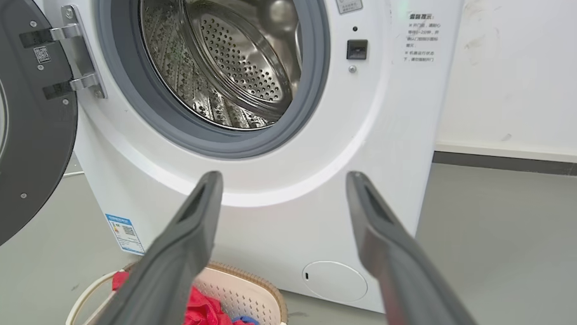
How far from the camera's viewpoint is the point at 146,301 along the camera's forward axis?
0.217 ft

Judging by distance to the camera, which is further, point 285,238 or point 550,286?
point 550,286

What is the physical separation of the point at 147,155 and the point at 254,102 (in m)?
0.33

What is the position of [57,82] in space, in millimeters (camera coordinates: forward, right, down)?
(440, -335, -117)

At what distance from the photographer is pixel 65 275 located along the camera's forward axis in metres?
0.70

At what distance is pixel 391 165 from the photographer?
398 mm

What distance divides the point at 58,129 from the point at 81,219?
0.52 meters

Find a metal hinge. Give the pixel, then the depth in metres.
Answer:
(75, 53), 0.456 metres

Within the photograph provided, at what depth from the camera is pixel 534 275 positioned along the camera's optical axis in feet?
2.10

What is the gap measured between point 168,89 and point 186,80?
73 millimetres

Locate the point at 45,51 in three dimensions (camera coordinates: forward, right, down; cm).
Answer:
(41.8, -33.7, -15.4)

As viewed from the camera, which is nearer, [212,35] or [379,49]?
[379,49]

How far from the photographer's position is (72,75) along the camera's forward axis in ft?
1.49

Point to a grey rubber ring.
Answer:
(319, 64)

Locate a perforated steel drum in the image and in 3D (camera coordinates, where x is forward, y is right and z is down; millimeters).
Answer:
(231, 40), at (742, -137, -289)

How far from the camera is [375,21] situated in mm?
336

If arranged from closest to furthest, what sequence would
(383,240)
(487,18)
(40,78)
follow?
(383,240), (40,78), (487,18)

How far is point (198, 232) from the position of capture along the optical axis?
0.287 feet

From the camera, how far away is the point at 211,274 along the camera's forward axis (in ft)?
1.72

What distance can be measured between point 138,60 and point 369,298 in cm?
55.7
